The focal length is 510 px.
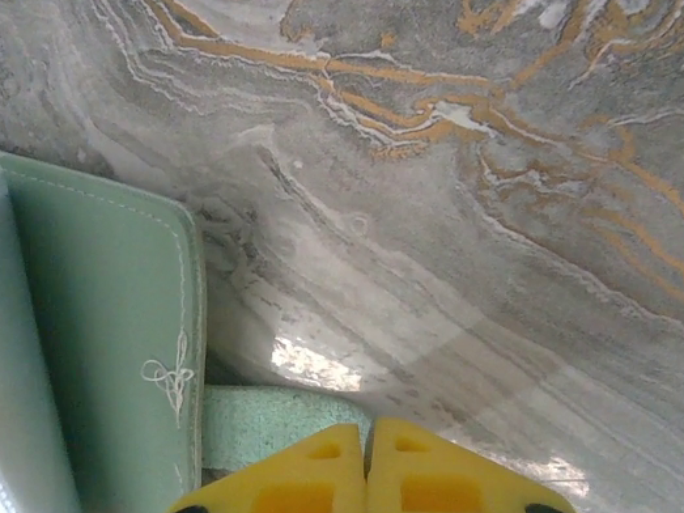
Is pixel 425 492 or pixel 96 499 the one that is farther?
pixel 96 499

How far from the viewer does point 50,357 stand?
11.3 centimetres

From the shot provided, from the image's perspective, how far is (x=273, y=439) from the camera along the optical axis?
4.23 inches

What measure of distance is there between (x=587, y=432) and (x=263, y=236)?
0.074 meters

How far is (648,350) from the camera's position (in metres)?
0.088

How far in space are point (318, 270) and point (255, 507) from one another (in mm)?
48

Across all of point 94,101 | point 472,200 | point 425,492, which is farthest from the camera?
point 94,101

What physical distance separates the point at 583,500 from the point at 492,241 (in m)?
0.054

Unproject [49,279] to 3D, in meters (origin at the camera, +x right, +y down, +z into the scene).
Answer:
(-0.062, 0.005, 0.110)

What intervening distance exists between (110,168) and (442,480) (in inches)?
3.73

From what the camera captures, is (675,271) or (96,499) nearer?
(675,271)

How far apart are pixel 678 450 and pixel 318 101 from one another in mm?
92

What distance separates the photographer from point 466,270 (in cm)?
9.5

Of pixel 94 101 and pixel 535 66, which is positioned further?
pixel 94 101

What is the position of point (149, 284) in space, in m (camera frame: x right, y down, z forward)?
(-0.038, 0.005, 0.101)

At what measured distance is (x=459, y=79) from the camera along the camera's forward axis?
89 mm

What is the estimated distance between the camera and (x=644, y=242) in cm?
8.4

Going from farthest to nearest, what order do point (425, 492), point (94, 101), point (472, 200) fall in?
1. point (94, 101)
2. point (472, 200)
3. point (425, 492)

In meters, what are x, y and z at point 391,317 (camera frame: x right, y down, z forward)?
(0.010, 0.012, 0.102)

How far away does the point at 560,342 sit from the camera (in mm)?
92

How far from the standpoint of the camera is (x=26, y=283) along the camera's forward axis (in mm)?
105

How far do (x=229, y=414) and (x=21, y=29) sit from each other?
0.319ft

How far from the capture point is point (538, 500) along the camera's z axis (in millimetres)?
63
